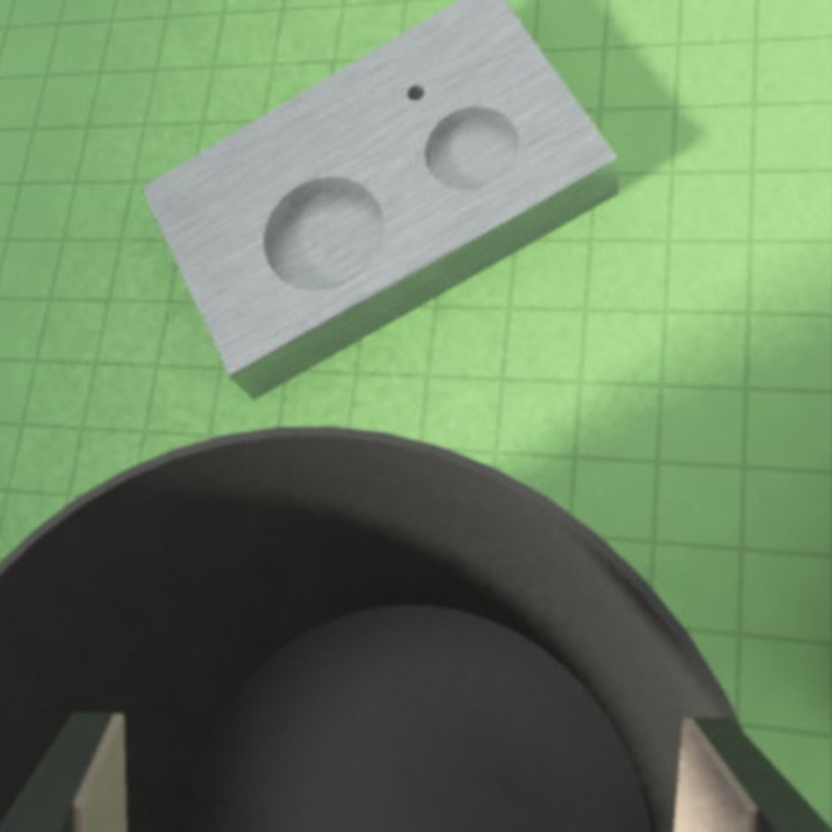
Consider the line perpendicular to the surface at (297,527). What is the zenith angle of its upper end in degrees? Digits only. 82
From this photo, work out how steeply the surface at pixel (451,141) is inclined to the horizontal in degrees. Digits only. 1
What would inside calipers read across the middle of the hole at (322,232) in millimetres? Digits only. 37
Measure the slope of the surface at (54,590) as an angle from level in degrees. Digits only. 87
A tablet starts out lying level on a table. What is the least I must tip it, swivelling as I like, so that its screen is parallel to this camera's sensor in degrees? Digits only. 21
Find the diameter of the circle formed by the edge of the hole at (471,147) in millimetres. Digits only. 27
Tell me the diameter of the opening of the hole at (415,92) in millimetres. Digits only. 5
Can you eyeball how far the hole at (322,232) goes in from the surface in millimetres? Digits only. 8
